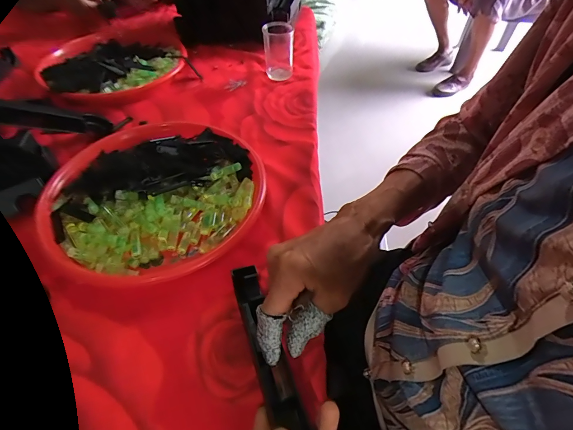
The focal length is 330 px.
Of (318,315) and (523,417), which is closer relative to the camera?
(523,417)

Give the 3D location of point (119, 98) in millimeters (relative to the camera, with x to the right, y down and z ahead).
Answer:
(-263, -184, 519)

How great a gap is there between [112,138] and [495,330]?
1.519 ft

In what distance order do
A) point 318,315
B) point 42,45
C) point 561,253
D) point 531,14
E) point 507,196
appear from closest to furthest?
point 561,253 → point 507,196 → point 318,315 → point 42,45 → point 531,14

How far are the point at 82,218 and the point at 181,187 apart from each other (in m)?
0.11

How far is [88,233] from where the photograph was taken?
0.34 metres

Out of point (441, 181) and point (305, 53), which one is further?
point (305, 53)

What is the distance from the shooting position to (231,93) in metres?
0.57

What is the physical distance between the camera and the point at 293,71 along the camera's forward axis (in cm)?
61.7

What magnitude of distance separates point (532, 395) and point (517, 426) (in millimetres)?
21

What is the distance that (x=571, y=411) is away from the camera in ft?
0.49

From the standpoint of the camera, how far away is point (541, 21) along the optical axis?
247mm

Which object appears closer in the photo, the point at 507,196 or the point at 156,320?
the point at 507,196

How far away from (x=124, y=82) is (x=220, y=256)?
1.211 ft

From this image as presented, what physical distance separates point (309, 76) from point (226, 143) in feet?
0.89

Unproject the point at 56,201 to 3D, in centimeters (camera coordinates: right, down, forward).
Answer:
(-26.4, -1.5, 37.9)

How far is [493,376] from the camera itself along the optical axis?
20.6 centimetres

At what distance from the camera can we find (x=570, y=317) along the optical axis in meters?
0.15

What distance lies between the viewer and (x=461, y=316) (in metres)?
0.24

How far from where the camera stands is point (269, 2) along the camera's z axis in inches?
25.79

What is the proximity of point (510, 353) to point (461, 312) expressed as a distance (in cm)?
4.6

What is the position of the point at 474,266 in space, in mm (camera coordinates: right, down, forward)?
(147, 40, 258)

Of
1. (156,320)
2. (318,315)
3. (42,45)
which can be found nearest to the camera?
(318,315)
